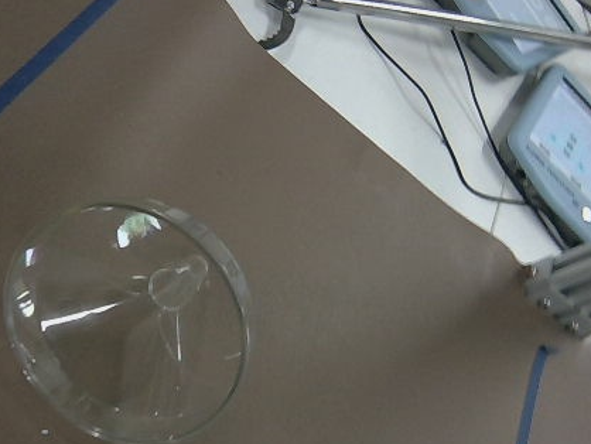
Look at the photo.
Query: Could you estimate how far the spot at pixel (485, 267) is from the camera (cm)? Digits only.
Result: 50.9
Query: How far from the camera would you say the spot at pixel (563, 164) is (cm)? Digits only.
Result: 81.2
Query: Camera distance of the spot at pixel (78, 133) (cm)? Digits only.
Result: 35.2
